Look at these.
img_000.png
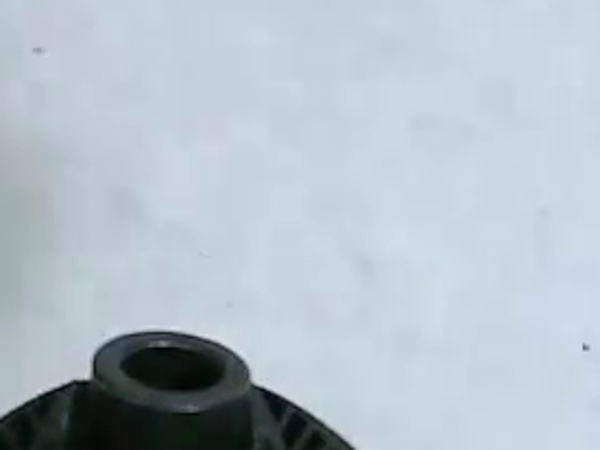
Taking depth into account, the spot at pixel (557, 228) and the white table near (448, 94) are 0.032 meters apart.
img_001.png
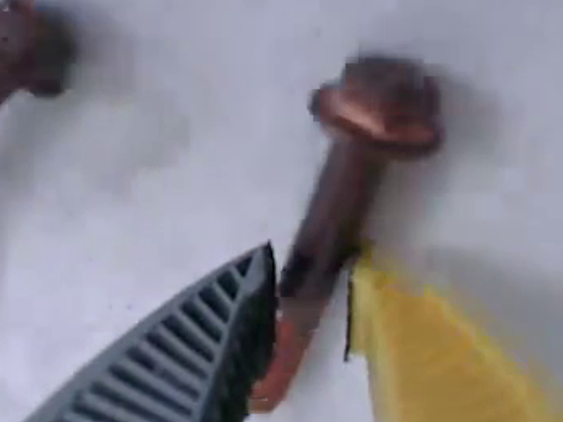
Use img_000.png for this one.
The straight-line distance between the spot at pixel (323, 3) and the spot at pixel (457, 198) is 0.041 meters.
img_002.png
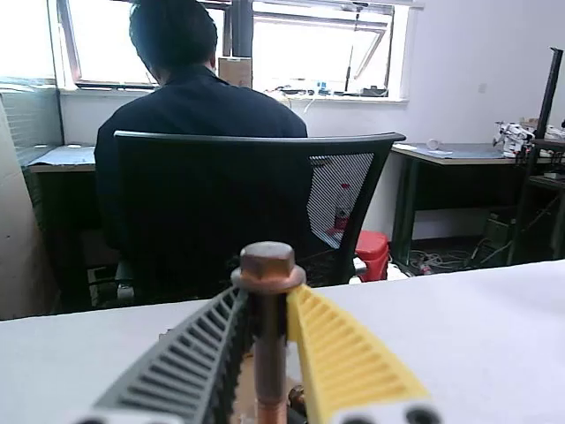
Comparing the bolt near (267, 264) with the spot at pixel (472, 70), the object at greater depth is the spot at pixel (472, 70).
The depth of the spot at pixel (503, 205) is 2.583 meters.
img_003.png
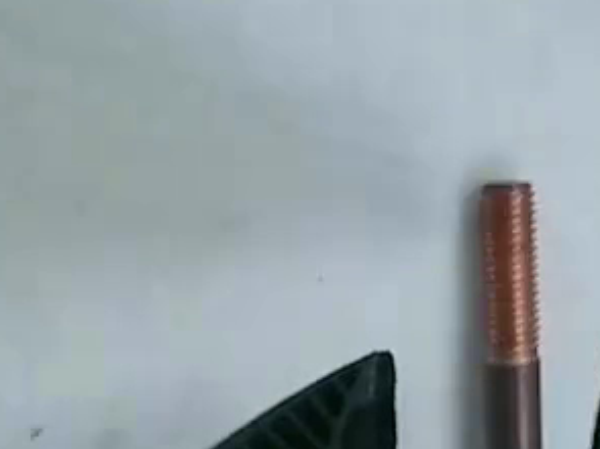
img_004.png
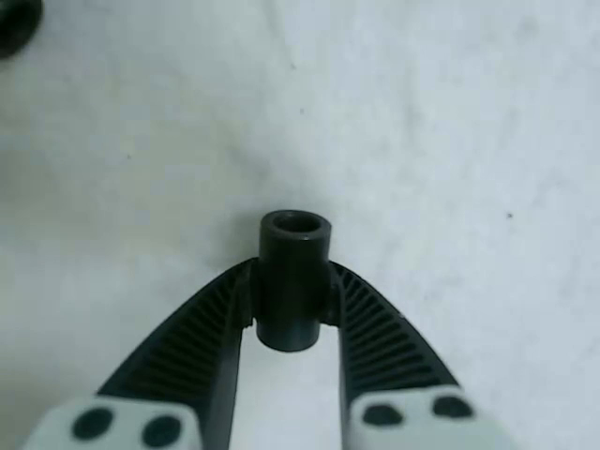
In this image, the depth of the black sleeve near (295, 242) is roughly 0.117 meters.
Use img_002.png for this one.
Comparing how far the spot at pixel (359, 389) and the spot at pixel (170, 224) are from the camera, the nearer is the spot at pixel (359, 389).
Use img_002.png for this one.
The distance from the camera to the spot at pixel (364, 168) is 0.795 meters.
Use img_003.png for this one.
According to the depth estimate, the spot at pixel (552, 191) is 0.168 meters from the camera.
